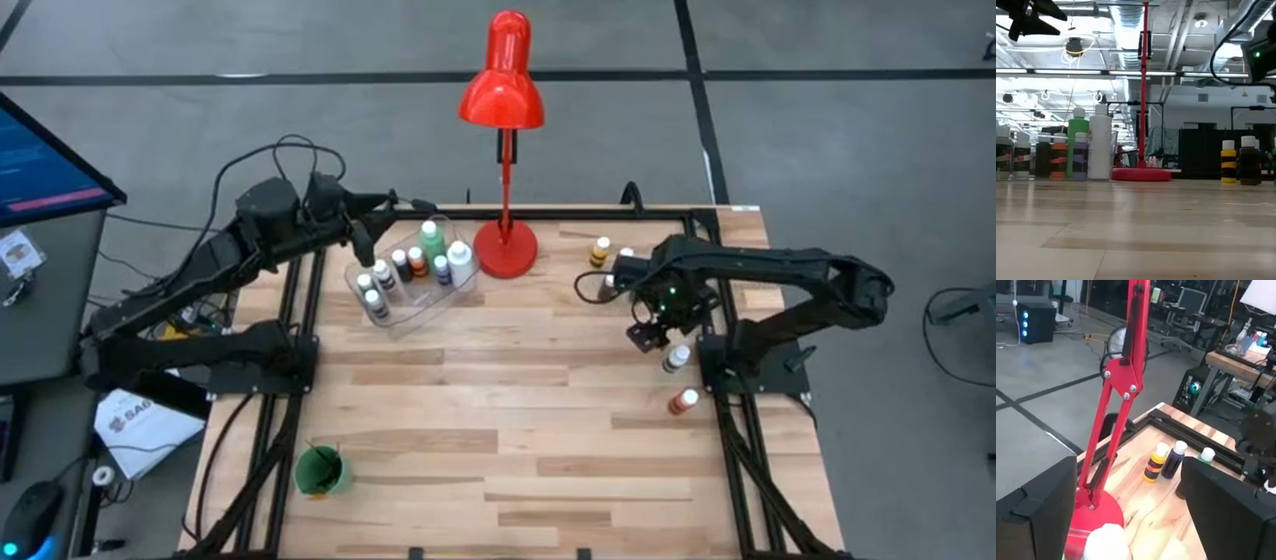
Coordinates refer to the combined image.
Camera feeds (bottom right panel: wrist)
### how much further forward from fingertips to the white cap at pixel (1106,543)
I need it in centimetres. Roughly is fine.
11 centimetres.

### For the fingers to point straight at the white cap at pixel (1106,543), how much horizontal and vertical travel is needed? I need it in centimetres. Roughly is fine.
2 centimetres left and 16 centimetres down.

